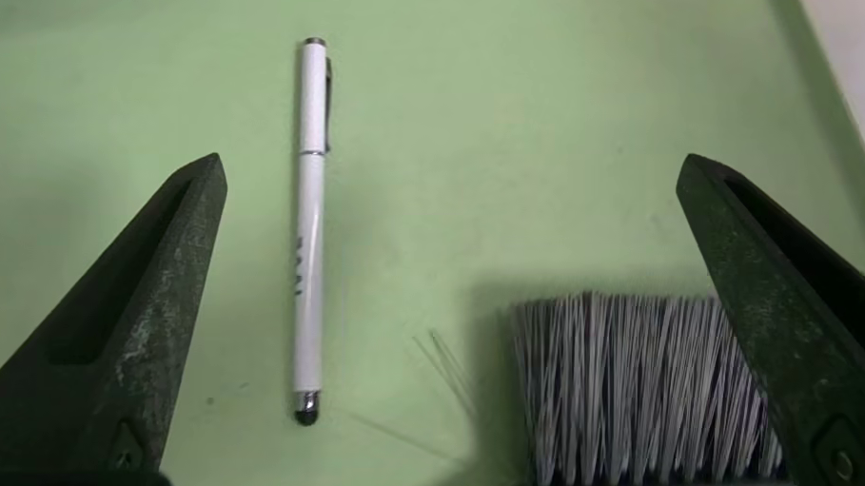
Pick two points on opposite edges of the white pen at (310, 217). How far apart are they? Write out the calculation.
True span ≈ 14.0 cm
Opposite edges: (304, 424), (317, 38)
Span in pixels = sqrt((317 - 304)^2 + (424 - 38)^2) = 386 px
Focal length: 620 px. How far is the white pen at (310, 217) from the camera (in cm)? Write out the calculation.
Distance from the camera = focal length * true span / span in pixels = 620 * 14.0 / 386 = 22.5 cm
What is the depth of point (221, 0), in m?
0.240
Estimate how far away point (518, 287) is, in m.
0.234
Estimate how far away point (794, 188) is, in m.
0.275
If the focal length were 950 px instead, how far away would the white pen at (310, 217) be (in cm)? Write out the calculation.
Distance from the camera = focal length * true span / span in pixels = 950 * 14.0 / 386 = 34.5 cm
